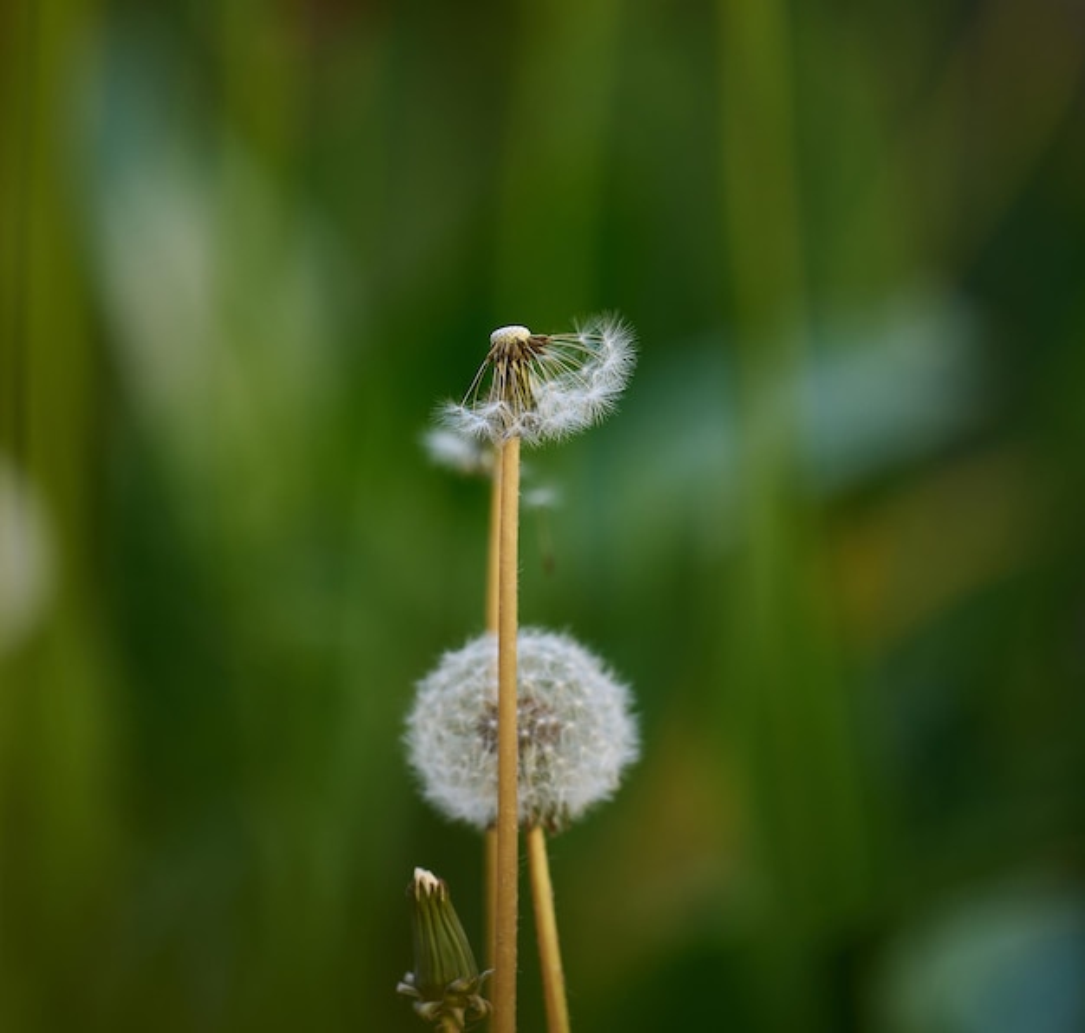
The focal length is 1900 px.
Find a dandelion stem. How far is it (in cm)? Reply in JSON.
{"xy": [493, 630], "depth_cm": 35.2}
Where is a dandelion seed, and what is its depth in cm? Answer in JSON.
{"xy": [548, 730], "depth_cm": 35.5}
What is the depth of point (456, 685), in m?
0.359
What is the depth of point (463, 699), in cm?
35.7
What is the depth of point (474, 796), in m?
0.354
